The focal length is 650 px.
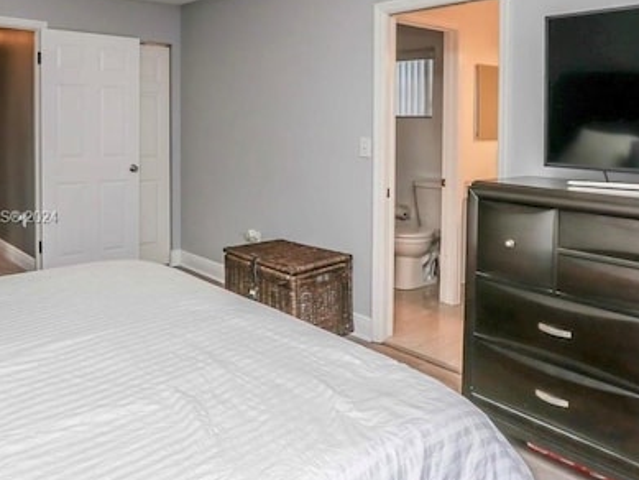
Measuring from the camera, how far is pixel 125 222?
5.66 metres

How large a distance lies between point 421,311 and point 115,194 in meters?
2.77

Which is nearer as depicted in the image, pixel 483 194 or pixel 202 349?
pixel 202 349

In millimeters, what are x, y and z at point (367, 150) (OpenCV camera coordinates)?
(297, -554, 3980)

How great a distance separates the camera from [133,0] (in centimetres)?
556

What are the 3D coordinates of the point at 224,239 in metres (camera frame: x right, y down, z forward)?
(-0.78, -0.01, 5.45)

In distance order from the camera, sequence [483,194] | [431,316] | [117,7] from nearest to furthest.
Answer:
[483,194] → [431,316] → [117,7]

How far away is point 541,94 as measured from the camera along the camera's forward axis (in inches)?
117

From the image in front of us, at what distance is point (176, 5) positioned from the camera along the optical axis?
5791 mm

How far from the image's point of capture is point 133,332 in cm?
193

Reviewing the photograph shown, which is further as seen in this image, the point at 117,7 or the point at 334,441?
the point at 117,7

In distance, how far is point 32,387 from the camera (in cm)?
157

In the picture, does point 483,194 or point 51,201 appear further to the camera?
point 51,201

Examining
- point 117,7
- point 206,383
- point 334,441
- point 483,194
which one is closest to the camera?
point 334,441

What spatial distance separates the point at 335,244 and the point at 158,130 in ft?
8.10

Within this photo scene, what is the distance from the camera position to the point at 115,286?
244 cm

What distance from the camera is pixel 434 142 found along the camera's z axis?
511cm

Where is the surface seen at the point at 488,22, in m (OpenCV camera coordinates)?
(1.27, -1.63, 4.74)

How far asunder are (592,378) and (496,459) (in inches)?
41.9

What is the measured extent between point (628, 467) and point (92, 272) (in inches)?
84.7

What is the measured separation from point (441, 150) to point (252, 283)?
74.7 inches

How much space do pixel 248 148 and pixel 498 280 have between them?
9.38ft

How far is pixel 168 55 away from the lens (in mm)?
5894
